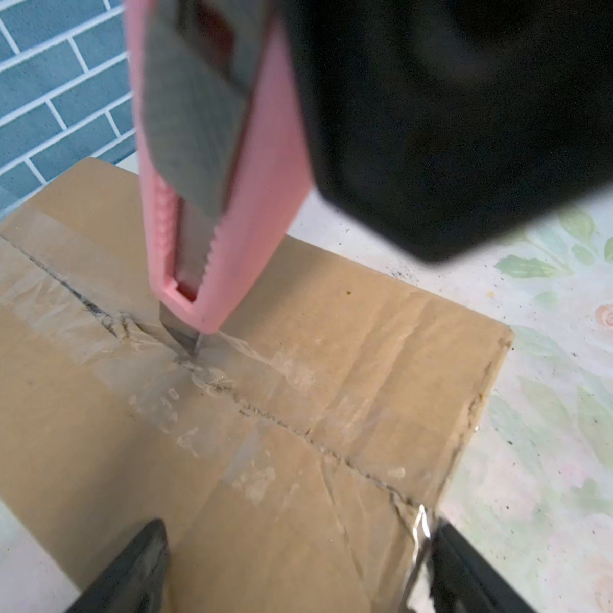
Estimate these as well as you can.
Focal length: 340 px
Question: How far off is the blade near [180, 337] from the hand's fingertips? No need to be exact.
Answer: About 0.07 metres straight-line.

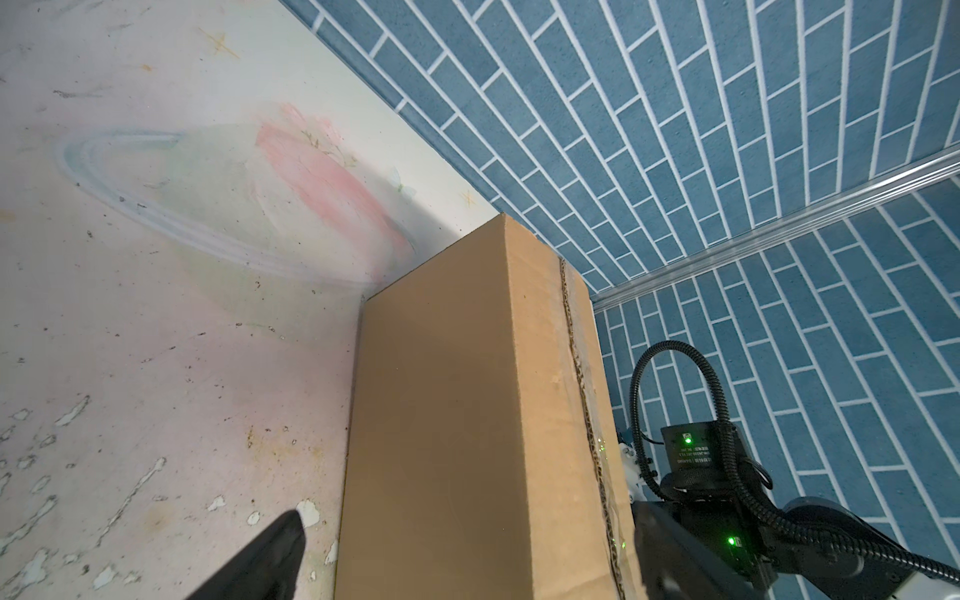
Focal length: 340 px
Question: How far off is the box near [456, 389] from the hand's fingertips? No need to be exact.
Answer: About 0.11 metres straight-line.

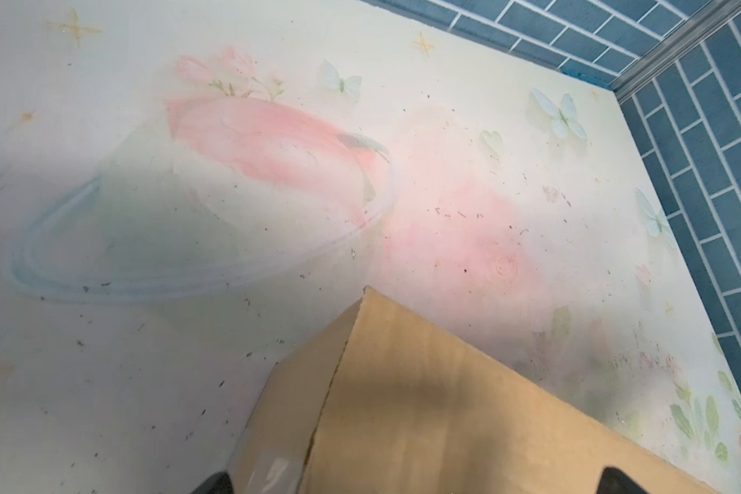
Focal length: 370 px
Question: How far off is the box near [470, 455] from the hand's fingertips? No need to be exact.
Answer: About 0.02 metres straight-line.

